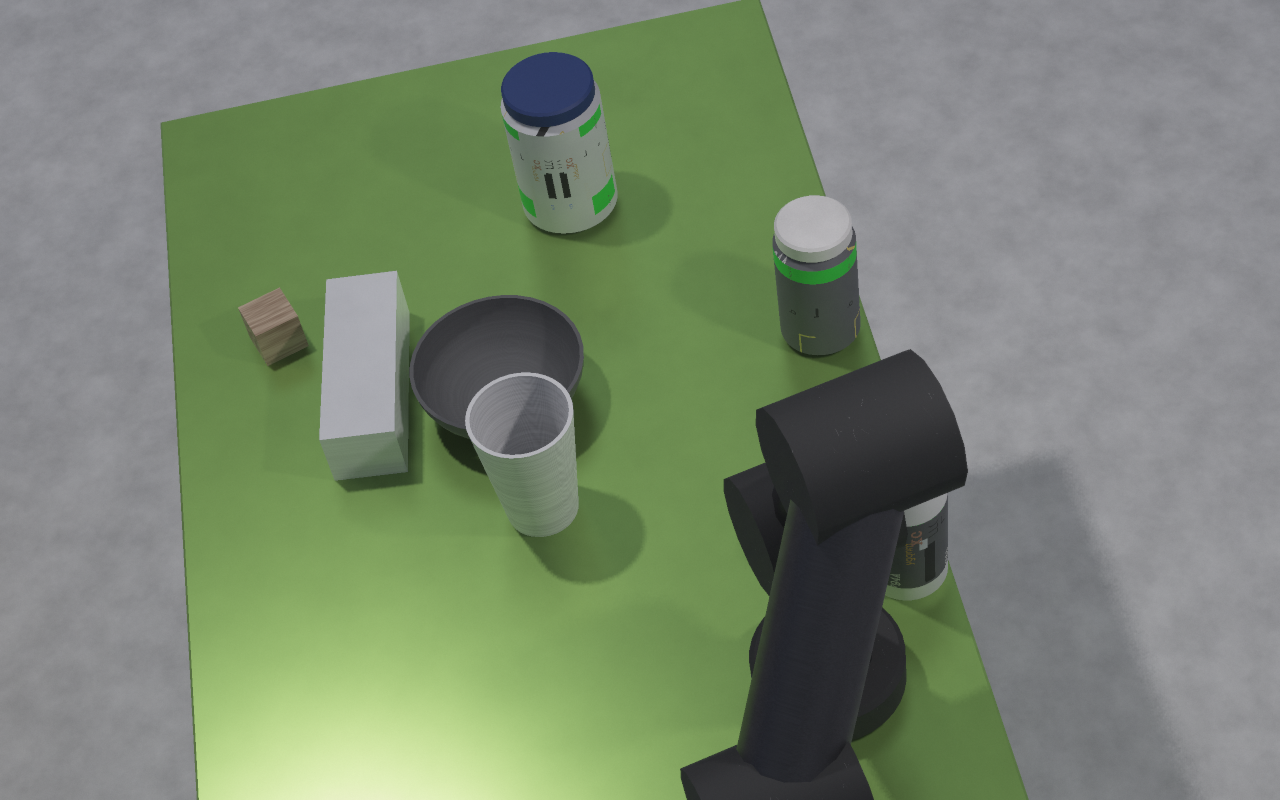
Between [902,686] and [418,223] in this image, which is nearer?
[902,686]

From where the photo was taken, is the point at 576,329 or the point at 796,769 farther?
the point at 576,329

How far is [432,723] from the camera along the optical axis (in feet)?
4.834

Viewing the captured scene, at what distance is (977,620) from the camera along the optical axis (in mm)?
2356

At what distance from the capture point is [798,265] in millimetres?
1559

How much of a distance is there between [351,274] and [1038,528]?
994 millimetres

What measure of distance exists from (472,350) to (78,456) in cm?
114.6

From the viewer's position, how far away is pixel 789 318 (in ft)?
5.291

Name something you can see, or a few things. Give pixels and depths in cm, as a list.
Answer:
- jar [816,275]: 156.0 cm

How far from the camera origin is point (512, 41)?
3044mm

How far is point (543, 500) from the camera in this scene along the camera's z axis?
1.520m

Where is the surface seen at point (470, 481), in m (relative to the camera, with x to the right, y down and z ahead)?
(-0.127, 0.061, 1.601)

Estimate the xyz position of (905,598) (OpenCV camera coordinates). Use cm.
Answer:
(18.5, 13.8, 149.0)

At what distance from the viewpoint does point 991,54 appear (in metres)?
2.915

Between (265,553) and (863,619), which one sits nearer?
(863,619)

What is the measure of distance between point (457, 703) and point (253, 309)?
392mm

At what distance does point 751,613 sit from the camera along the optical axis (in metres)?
1.499

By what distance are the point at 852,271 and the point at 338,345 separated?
0.395 metres
